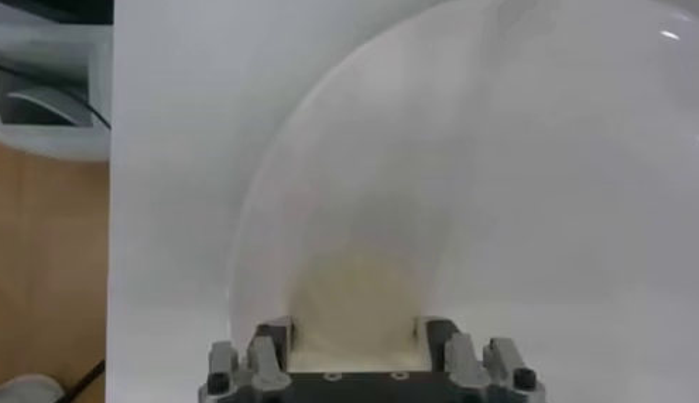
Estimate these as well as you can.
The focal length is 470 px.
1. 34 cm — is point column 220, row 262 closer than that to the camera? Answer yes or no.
Yes.
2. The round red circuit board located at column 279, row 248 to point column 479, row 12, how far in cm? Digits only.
Round red circuit board not found.
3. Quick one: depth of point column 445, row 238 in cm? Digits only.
25
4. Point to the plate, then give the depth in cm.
column 557, row 166, 24 cm
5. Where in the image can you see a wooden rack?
Not in frame.
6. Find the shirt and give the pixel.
Shirt not found.
